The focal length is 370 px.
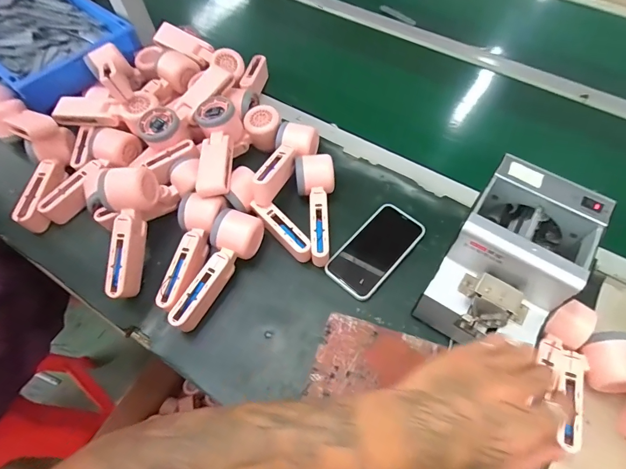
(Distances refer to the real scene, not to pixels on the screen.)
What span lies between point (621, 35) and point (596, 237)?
824 mm

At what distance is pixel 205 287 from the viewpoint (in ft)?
1.530

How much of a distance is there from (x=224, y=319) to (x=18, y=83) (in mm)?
484

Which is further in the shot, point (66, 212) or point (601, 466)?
point (66, 212)

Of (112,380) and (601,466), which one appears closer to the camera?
(601,466)

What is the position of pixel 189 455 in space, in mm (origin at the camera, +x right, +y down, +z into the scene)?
(-92, 167, 287)

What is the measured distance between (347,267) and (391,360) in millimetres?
140

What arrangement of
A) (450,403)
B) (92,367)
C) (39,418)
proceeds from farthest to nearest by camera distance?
(92,367)
(39,418)
(450,403)

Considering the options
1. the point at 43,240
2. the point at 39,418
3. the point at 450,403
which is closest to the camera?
the point at 450,403

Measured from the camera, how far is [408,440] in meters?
0.265

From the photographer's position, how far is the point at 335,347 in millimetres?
422

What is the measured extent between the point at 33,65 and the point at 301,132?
0.475 m

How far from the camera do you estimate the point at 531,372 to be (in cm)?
28.2

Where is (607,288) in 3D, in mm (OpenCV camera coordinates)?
(398, 73, 482)

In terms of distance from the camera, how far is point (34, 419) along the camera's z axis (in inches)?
32.65

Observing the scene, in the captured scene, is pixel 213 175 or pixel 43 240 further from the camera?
pixel 43 240

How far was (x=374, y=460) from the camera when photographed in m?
0.270

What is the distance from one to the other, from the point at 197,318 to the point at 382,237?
10.55 inches

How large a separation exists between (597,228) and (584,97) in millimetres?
440

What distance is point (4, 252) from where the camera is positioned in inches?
28.07

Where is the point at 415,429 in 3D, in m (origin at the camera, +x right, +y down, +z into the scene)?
(0.074, 0.140, 0.265)

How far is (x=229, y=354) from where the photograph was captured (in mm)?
475

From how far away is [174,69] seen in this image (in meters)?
0.616
